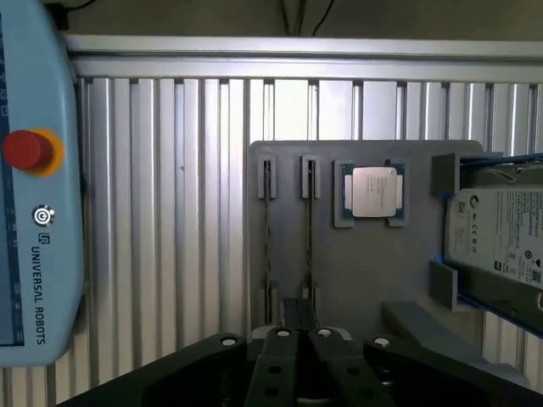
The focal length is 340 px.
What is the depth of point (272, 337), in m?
0.107
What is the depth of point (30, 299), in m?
0.265
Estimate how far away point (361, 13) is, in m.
0.944
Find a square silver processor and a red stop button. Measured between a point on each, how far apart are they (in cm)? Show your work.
Square silver processor: pixel (374, 190), depth: about 28.1 cm
Red stop button: pixel (27, 150), depth: about 24.1 cm
Difference across the image: about 26.6 cm
Depth difference = 28.1 - 24.1 = 4.0 cm
Distance = sqrt(difference across the image^2 + depth difference^2) = sqrt(26.6^2 + 4.0^2) = 26.9 cm
